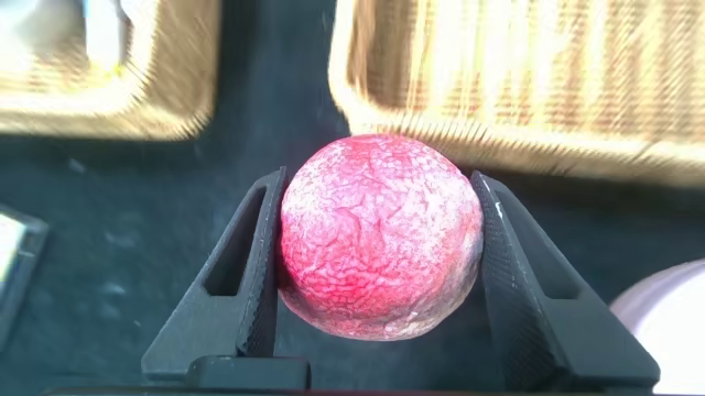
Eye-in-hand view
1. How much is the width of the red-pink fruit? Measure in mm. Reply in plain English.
The breadth of the red-pink fruit is about 60 millimetres.
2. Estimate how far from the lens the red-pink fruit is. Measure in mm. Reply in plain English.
Looking through the camera, the red-pink fruit is about 93 millimetres away.
